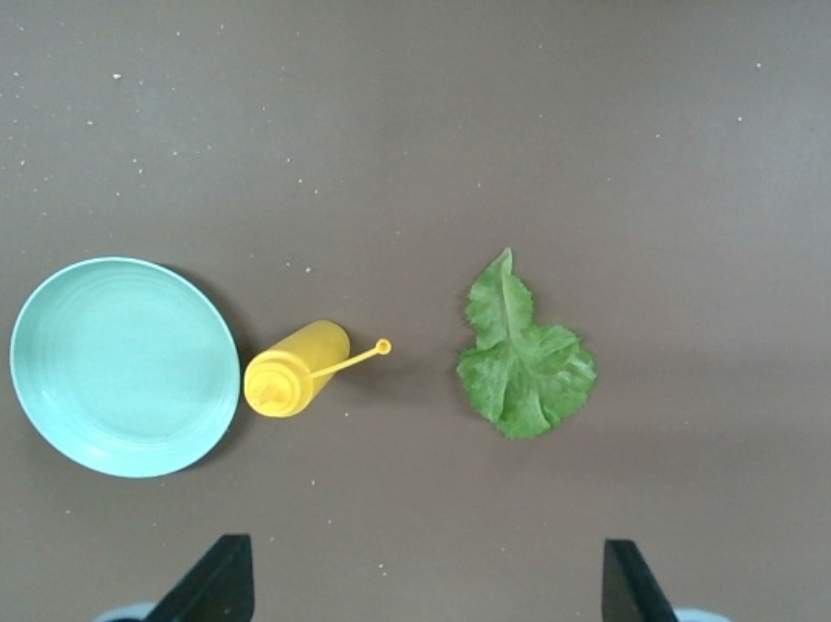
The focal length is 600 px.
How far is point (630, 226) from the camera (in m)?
0.530
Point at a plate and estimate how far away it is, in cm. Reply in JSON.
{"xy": [126, 379], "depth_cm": 54.1}
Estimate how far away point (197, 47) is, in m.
0.497
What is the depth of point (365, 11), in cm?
49.4
